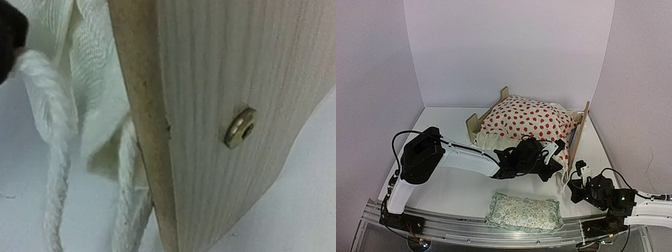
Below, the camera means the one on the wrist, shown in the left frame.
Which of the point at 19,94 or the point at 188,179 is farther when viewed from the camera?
the point at 19,94

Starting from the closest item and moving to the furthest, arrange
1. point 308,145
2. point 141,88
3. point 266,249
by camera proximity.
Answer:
point 141,88 → point 266,249 → point 308,145

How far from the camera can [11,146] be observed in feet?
0.64

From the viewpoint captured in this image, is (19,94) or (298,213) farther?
(19,94)

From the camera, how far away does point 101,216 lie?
17.1cm

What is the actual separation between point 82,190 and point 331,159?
14.6 cm

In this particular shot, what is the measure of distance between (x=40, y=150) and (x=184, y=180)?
138mm

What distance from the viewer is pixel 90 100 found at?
0.251ft

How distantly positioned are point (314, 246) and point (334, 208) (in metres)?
0.03

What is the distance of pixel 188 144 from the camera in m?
0.07

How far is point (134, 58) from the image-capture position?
50mm

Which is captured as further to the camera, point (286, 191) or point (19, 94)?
point (19, 94)

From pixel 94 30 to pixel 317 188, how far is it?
16.0 cm

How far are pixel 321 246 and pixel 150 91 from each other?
0.503 ft

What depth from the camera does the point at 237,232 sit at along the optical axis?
0.548 feet

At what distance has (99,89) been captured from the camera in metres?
0.07

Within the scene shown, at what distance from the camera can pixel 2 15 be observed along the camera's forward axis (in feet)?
0.21

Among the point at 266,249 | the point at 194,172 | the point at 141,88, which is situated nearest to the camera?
the point at 141,88

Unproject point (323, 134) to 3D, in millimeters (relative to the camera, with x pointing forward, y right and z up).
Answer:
(199, 98, -6)

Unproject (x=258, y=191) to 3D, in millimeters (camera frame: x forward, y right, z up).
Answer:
(164, 45, -33)

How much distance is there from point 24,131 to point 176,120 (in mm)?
167

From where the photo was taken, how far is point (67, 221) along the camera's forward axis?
6.65 inches

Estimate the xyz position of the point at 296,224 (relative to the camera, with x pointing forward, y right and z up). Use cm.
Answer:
(16.8, 6.9, -5.2)
